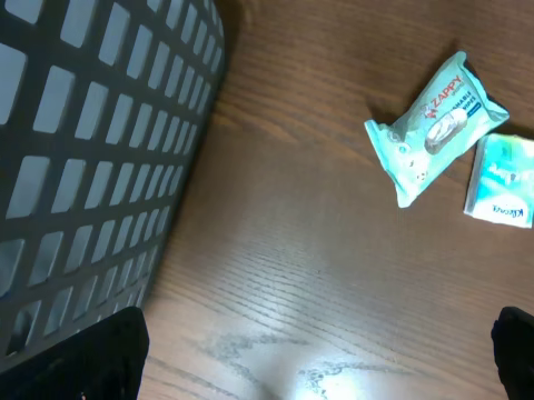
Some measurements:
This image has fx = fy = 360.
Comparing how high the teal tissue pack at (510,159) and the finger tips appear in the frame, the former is higher.
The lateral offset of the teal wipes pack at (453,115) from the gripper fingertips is 11.2 cm to the right.
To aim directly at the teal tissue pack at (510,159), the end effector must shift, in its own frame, down.
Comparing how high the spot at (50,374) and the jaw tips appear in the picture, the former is lower.
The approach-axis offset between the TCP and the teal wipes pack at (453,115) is 22.7 cm.
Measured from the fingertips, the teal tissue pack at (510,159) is 27.3 cm away.
